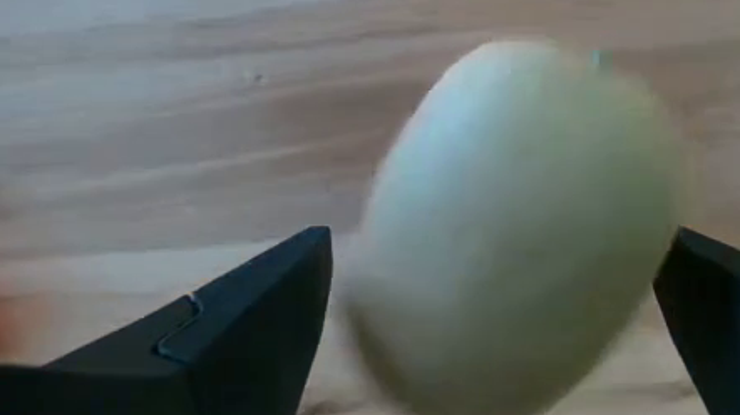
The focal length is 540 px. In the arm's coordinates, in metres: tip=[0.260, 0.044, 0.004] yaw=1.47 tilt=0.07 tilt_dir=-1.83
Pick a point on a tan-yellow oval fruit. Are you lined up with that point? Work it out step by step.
Tan-yellow oval fruit: pixel (523, 215)
Where the gripper would land: (502, 243)
Error right in the picture: about 0.003 m
Error up in the picture: about 0.014 m
Picture right, in the arm's axes = (cos(yaw), sin(yaw)) = (cos(1.47), sin(1.47)) = (0.101, 0.995)
Picture up, in the arm's axes = (-sin(yaw), cos(yaw)) = (-0.995, 0.101)
Move = error right * picture right + error up * picture up = 0.003 * (0.101, 0.995) + 0.014 * (-0.995, 0.101) = (-0.014, 0.004) m
Goal = tip + move = (0.260, 0.044) + (-0.014, 0.004) = (0.246, 0.048) m
Length of the move = sqrt((-0.014)^2 + 0.004^2) = 0.015 m
Lined up (within 0.02 m)? 0.015 < 0.02, so yes
